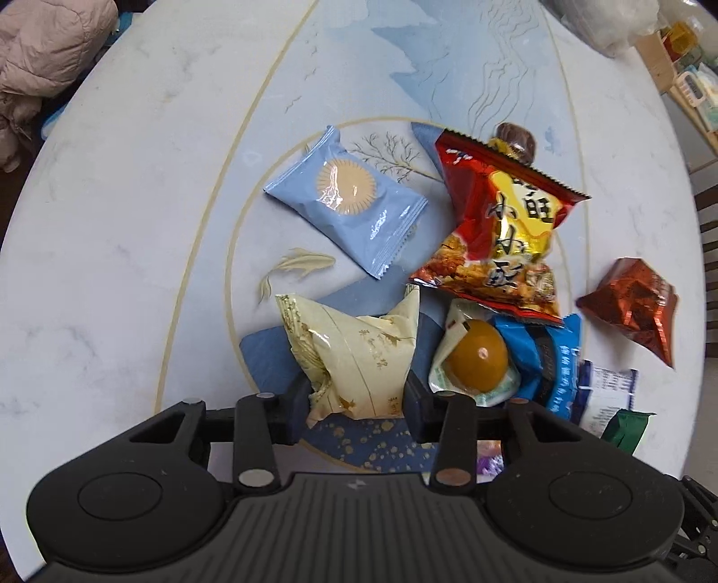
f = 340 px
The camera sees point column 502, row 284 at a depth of 16.4cm.
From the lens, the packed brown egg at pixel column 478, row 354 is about 17.8cm away.
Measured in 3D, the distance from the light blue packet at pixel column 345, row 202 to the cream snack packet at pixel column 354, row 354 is 10.0cm.
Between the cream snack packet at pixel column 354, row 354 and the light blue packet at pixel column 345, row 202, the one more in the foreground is the cream snack packet.
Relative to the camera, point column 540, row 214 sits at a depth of 15.8cm.
